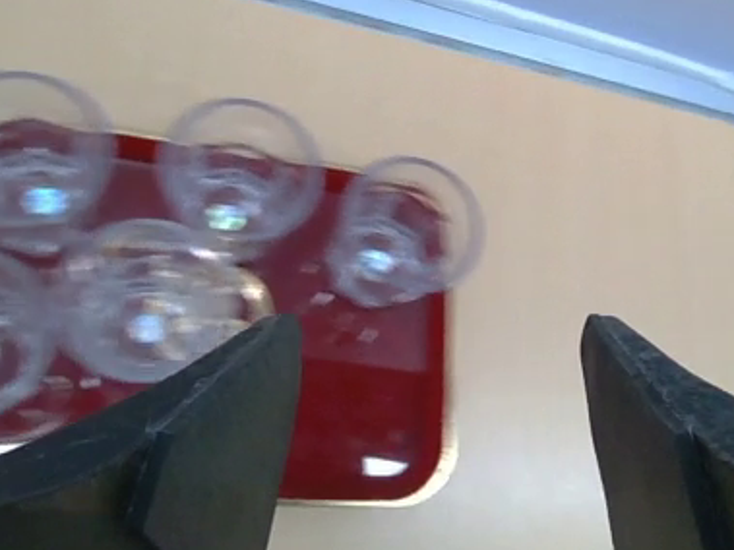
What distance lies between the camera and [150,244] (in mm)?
376

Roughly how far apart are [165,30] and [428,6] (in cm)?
15.9

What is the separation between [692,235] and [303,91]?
0.860ft

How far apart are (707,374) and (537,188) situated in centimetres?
15.6

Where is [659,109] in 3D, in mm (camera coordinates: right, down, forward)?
(198, -113, 491)

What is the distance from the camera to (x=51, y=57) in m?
0.392

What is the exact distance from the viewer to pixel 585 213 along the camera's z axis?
45.3 centimetres

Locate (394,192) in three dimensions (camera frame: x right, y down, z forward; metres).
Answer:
(0.015, -0.045, 0.413)

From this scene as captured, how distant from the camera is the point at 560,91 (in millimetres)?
472

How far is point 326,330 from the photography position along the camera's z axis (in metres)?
0.389

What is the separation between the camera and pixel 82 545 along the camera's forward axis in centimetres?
7.4

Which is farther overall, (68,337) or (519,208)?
(519,208)

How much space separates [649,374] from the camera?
0.105 meters

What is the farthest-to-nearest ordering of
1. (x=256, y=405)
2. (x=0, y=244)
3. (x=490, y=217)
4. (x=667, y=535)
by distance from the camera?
1. (x=490, y=217)
2. (x=0, y=244)
3. (x=256, y=405)
4. (x=667, y=535)

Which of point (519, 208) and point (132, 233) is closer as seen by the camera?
point (132, 233)

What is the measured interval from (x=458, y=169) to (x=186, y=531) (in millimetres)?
359

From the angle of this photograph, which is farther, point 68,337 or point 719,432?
point 68,337

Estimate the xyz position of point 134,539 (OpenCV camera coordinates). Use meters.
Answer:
(-0.024, 0.028, 0.085)

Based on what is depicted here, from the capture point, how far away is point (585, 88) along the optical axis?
47.9 centimetres

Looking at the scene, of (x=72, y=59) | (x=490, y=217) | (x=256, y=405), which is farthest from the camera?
(x=490, y=217)

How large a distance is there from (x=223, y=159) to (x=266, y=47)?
0.079 meters

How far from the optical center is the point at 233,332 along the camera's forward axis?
376 mm

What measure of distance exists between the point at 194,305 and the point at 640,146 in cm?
29.7
